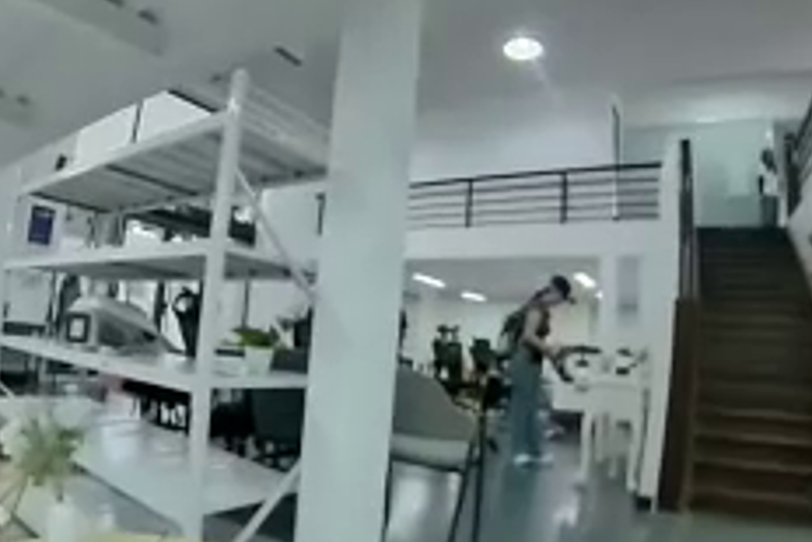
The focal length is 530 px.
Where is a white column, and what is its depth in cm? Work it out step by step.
Position in the image: (379, 64)
Opposite edges: (321, 269), (404, 276)
Size in the image = sqrt((404 - 321)^2 + (276 - 269)^2) = 83 px
True size ≈ 30.5 cm
Distance = focal length * true size / size in the image = 530 * 30.5 / 83 = 194.8 cm
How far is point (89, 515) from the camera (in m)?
2.354
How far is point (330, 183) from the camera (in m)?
1.917
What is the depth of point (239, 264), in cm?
186.0
